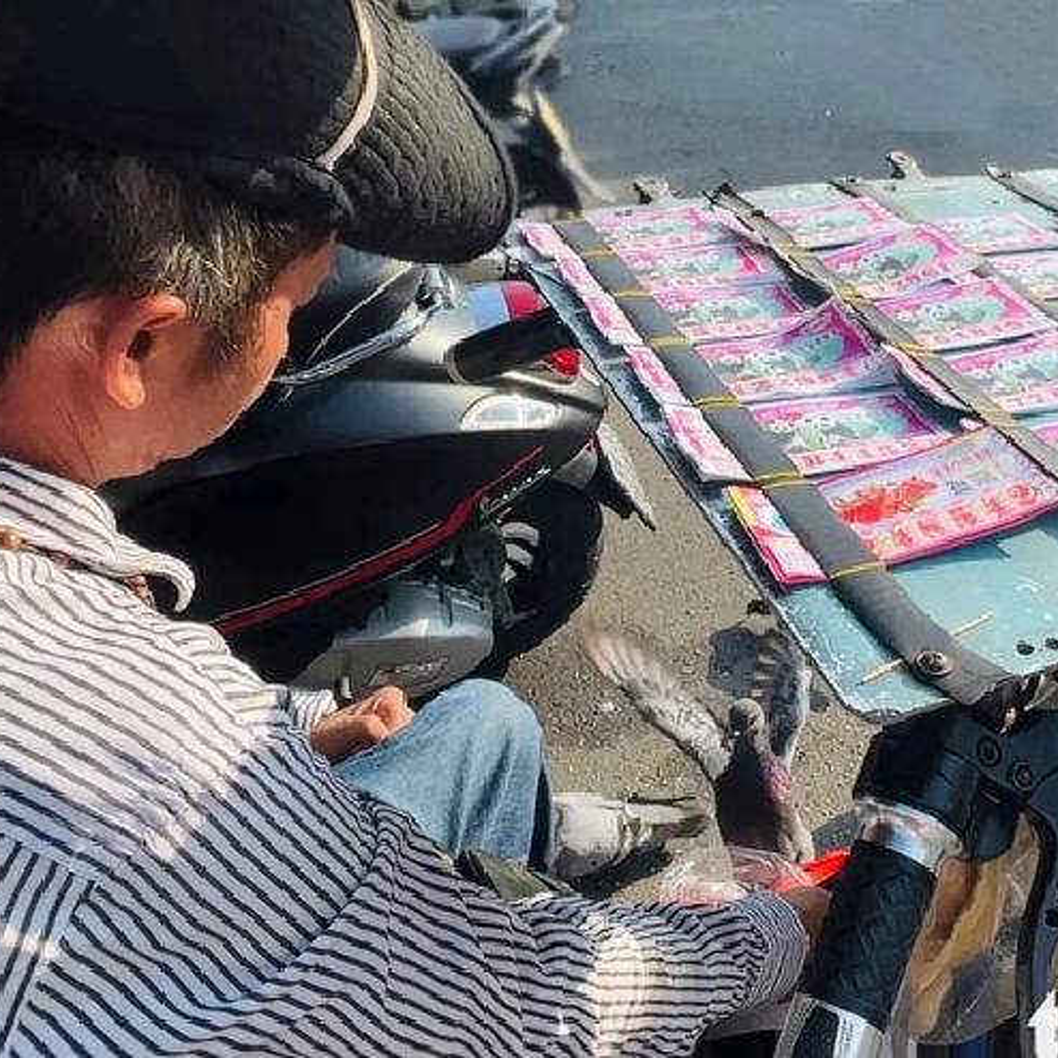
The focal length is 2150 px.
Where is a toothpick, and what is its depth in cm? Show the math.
Location: (900, 660)
Edges: (859, 684), (994, 615)
Apparent span = √((994 - 859)² + (684 - 615)²) = 152 px
Physical span ≈ 6.8 cm
Depth = focal length · physical span / apparent span = 2150 · 6.8 / 152 = 96.2 cm
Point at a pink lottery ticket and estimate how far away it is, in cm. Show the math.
Location: (913, 506)
Edges: (754, 536), (1046, 476)
Apparent span = √((1046 - 754)² + (536 - 476)²) = 298 px
Physical span ≈ 14.6 cm
Depth = focal length · physical span / apparent span = 2150 · 14.6 / 298 = 105.3 cm
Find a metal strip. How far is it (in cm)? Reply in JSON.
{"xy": [996, 418], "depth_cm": 110.4}
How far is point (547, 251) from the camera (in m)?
1.314
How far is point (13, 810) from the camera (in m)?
0.863
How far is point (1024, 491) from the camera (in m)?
1.055
